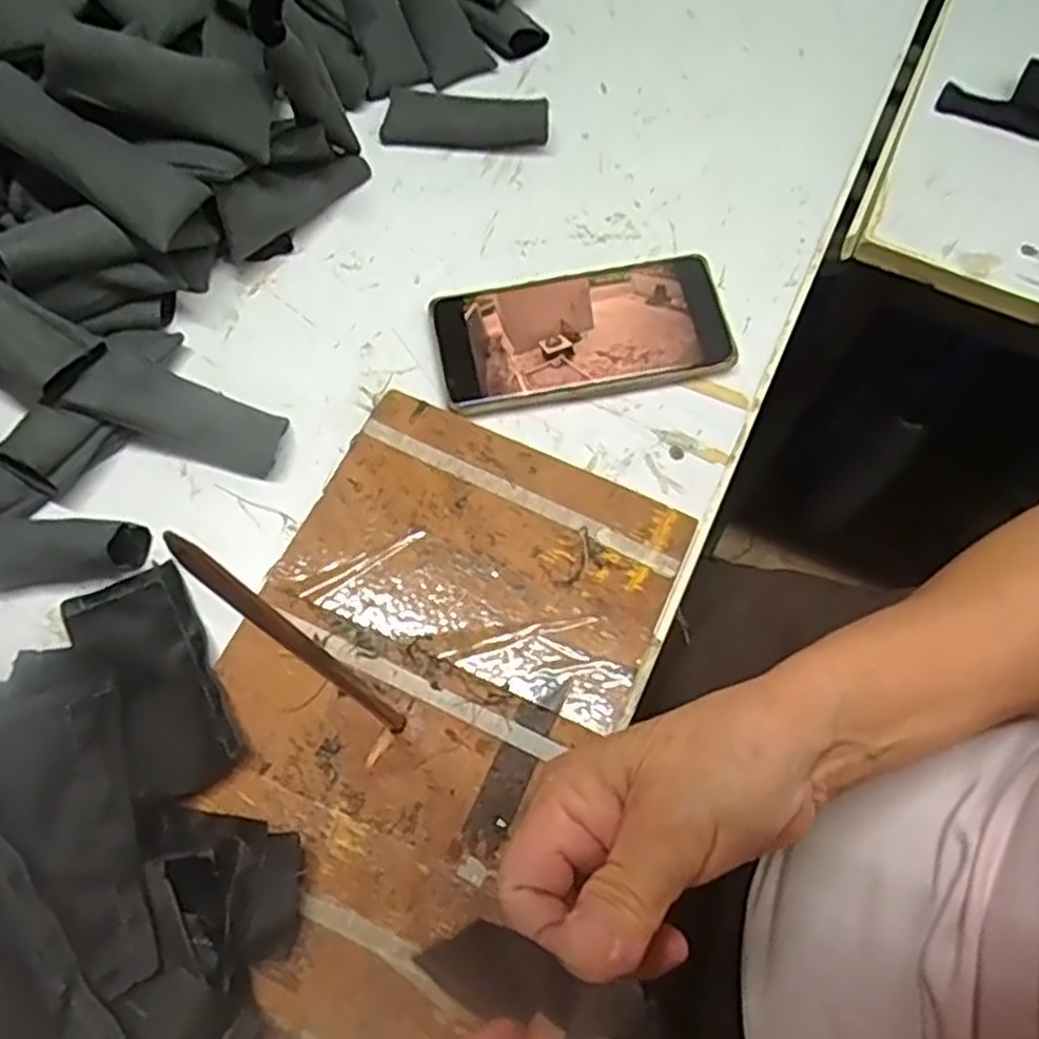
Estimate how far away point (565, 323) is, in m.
0.430
